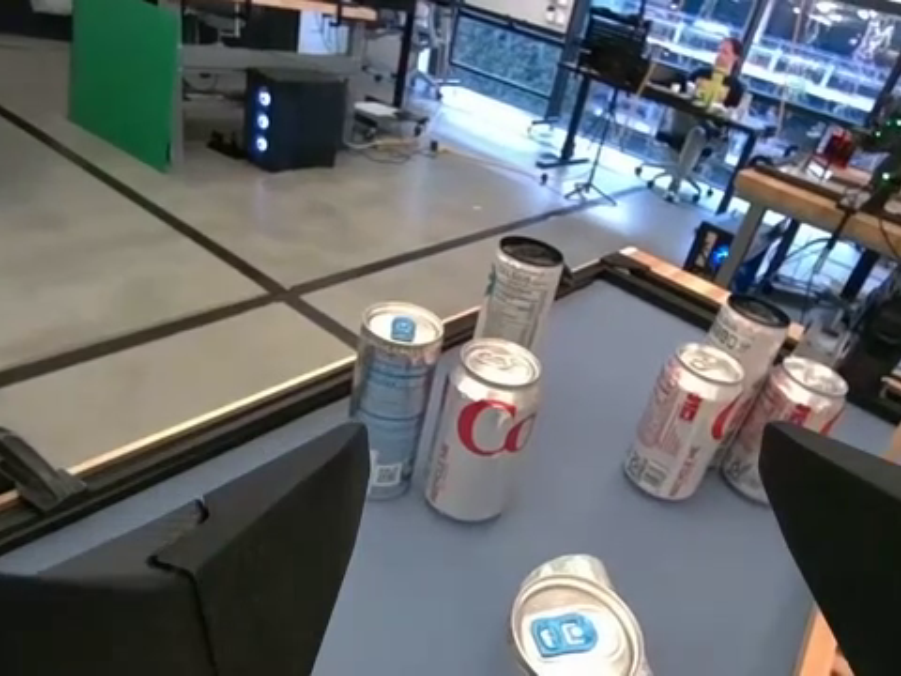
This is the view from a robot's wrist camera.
the blue-tabbed can at 400,327 longest dimension: 0.142m
spatial distance the blue-tabbed can at 400,327 to the red can at 492,391: 0.073m
the red can at 492,391 end-to-end length: 0.132m
camera depth of the blue-tabbed can at 400,327: 0.396m
the red can at 492,391 breadth: 0.060m
